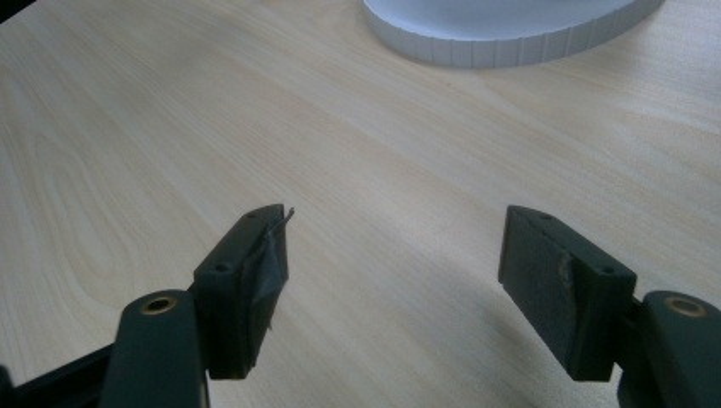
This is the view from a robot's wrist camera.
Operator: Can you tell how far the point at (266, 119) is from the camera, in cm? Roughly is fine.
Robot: 20 centimetres.
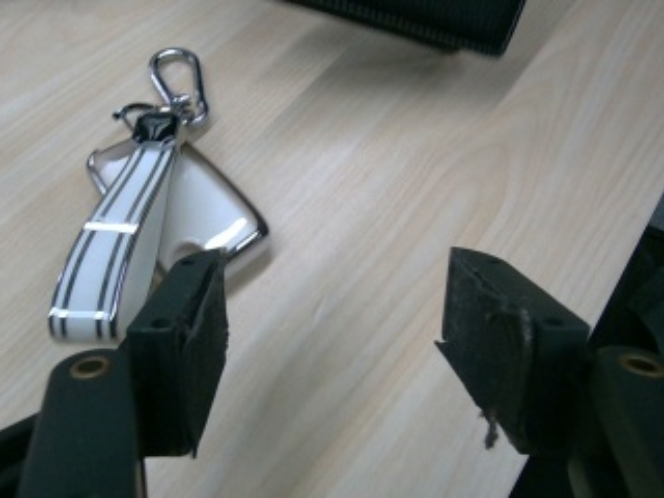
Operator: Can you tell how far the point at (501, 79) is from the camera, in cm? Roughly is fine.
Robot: 21 centimetres.
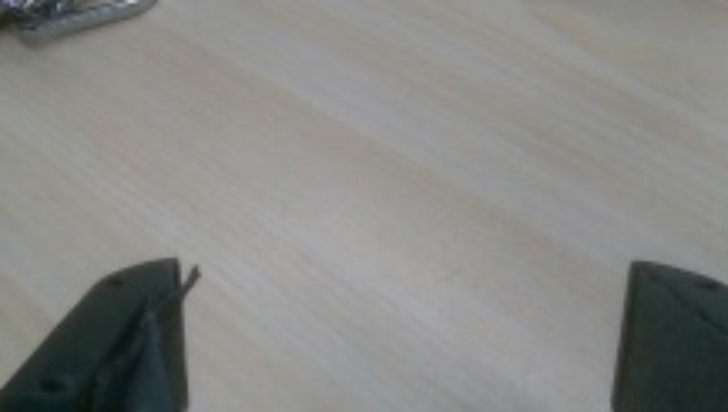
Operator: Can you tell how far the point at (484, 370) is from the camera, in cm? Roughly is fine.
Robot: 14 centimetres.
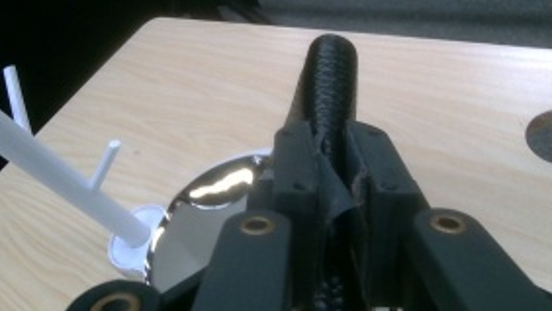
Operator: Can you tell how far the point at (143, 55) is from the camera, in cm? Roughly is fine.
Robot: 57 centimetres.
